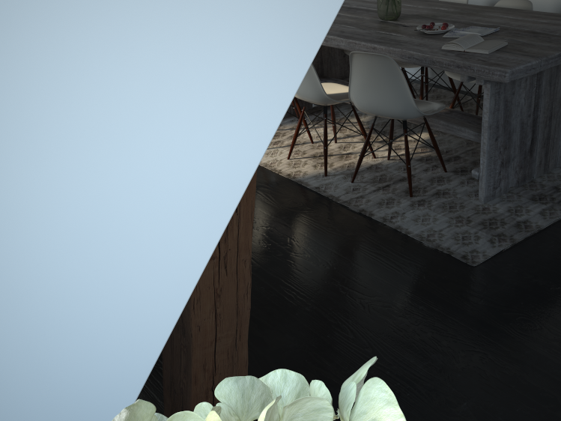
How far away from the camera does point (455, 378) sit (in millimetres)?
2316

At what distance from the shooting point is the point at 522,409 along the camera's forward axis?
2159 millimetres

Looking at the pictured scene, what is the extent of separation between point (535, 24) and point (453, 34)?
492 millimetres

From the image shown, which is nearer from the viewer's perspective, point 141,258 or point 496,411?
point 141,258

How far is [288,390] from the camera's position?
1.16 ft

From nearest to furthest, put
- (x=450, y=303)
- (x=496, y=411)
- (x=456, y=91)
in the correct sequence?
(x=496, y=411)
(x=450, y=303)
(x=456, y=91)

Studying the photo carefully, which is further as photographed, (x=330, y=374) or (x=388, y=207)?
(x=388, y=207)

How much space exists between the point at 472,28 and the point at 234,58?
325 cm

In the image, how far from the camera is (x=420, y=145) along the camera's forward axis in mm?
4269

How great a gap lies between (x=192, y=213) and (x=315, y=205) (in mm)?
2980

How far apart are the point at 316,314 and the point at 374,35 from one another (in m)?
1.75

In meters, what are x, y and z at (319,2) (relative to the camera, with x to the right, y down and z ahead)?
(0.04, -0.21, 0.67)

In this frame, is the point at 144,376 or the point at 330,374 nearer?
the point at 144,376

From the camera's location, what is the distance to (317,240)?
3273mm

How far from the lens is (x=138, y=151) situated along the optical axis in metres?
0.60

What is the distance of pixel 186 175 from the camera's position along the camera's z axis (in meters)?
0.64

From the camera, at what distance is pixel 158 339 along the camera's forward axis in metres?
0.68

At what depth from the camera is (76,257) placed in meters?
0.60

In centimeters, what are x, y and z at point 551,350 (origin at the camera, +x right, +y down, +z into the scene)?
(98, 51, 240)

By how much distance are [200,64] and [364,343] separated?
2.06m

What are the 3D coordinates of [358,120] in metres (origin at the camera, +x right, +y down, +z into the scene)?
(0.47, -0.54, 4.03)

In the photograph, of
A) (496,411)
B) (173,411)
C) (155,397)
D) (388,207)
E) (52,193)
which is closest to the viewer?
(52,193)

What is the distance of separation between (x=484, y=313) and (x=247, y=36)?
2.25 metres
